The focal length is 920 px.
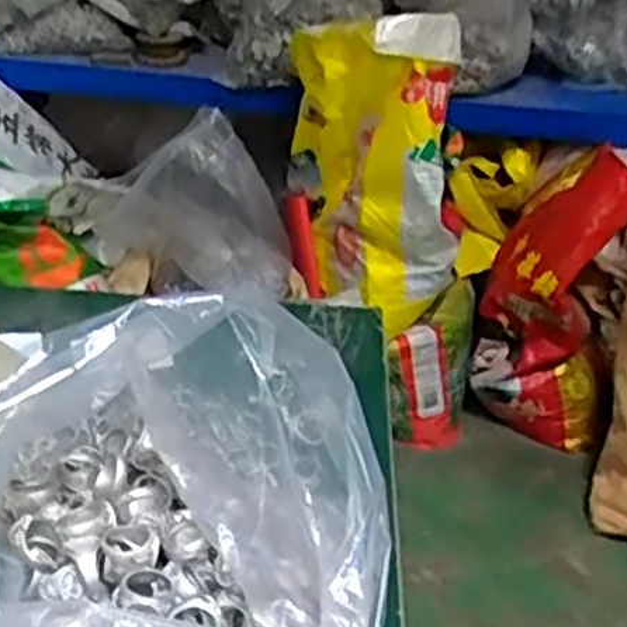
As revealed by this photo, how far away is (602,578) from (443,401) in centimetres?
44.1

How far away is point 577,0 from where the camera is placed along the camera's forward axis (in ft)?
6.061

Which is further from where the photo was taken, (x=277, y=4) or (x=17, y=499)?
(x=277, y=4)

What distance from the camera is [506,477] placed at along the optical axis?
5.906 ft

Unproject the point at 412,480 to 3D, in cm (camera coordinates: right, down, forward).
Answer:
(18.2, 30.9, 169.2)

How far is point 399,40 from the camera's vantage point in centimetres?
149.9

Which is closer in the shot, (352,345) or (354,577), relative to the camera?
(354,577)

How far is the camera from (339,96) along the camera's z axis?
1558 mm

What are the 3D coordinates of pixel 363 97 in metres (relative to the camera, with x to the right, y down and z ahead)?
(0.079, -0.346, 1.538)

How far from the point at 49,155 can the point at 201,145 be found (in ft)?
1.442

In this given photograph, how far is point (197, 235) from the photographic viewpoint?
5.668 ft

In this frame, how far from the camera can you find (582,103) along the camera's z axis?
1857 mm

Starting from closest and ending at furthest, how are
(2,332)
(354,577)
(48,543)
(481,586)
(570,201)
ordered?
1. (354,577)
2. (48,543)
3. (2,332)
4. (481,586)
5. (570,201)

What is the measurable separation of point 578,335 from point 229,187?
71.3cm

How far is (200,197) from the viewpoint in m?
1.674

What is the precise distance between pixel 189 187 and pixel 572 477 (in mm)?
947

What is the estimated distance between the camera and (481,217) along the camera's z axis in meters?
1.892

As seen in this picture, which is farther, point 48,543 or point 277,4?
point 277,4

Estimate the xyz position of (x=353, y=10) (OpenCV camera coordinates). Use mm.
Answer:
(69, -541, 1720)

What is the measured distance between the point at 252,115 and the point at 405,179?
0.380 meters

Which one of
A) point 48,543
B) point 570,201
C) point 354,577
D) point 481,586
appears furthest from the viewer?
point 570,201

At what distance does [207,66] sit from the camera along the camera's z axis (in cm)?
184.1

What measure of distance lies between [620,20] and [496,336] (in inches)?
27.06
